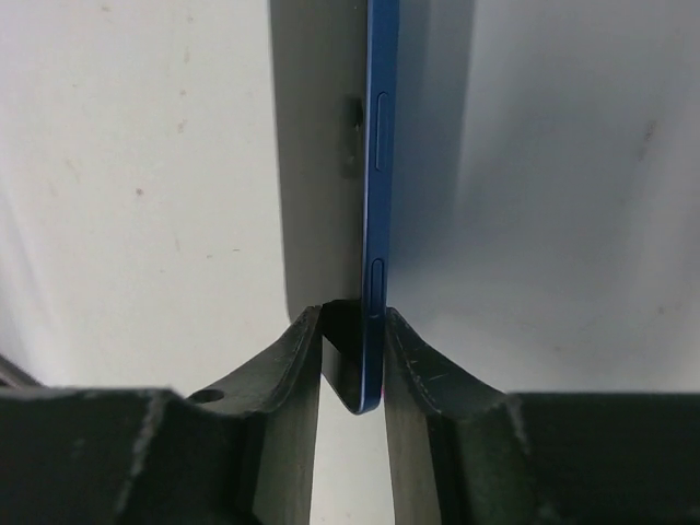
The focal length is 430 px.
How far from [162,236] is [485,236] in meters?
0.178

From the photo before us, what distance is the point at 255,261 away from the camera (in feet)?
0.654

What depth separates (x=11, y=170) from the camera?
0.315m

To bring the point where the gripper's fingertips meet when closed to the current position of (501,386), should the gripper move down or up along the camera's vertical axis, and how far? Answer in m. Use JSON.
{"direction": "down", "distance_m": 0.026}

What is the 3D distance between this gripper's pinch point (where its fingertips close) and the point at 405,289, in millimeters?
22

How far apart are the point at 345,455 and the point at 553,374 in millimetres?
119

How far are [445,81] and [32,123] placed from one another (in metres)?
0.280

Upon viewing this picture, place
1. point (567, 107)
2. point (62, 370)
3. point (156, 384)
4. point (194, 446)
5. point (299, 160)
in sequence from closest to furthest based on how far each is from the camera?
point (194, 446), point (567, 107), point (299, 160), point (156, 384), point (62, 370)

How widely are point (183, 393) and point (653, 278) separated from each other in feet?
0.907

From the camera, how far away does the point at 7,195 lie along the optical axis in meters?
0.336

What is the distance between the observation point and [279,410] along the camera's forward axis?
0.065 m

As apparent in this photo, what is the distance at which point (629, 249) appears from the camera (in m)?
0.113

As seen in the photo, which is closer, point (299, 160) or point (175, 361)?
point (299, 160)

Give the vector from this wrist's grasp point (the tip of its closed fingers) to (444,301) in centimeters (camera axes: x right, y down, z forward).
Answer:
(3.3, -0.4, 0.1)

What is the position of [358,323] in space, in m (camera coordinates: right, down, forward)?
(0.001, 0.017, 0.128)

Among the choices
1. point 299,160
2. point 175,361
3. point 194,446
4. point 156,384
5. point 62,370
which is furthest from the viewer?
point 62,370

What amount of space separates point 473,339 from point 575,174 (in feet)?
0.210

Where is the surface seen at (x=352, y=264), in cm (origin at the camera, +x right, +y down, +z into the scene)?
(-0.1, 0.0, 12.7)

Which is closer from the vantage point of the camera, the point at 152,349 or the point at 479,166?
the point at 479,166

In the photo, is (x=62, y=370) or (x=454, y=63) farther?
(x=62, y=370)

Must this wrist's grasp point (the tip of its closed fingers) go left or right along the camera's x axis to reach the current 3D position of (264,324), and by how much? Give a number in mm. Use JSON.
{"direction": "left", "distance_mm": 44}

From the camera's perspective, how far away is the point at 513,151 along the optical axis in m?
0.121

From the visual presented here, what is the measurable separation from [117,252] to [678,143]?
284 mm

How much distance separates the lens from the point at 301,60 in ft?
0.449

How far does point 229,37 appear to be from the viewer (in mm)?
162

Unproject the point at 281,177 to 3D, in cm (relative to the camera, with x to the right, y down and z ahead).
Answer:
(-2.9, -3.5, 17.0)

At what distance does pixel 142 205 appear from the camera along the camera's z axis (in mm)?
235
